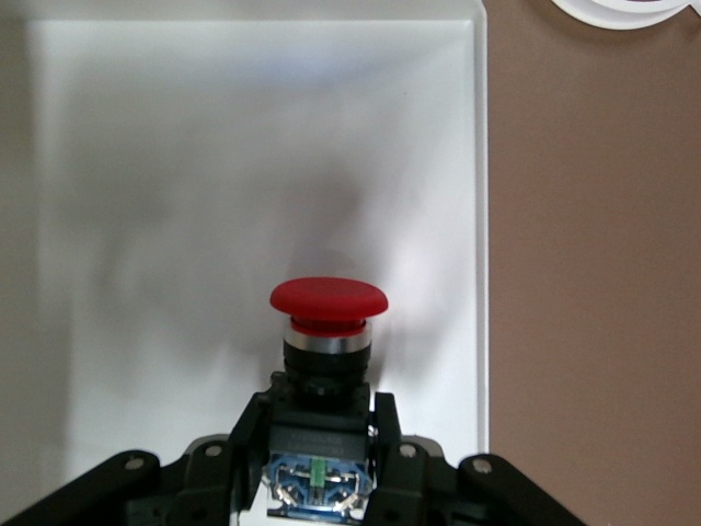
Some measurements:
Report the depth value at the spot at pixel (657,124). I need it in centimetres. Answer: 33.1 centimetres
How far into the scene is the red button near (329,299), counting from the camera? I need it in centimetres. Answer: 13.9 centimetres
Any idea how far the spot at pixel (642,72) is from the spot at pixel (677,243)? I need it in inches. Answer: 5.4 inches
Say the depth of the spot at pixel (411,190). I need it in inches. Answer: 7.2 inches
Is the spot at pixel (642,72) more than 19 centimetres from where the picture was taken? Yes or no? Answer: Yes
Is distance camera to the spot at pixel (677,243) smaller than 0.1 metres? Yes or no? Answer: No
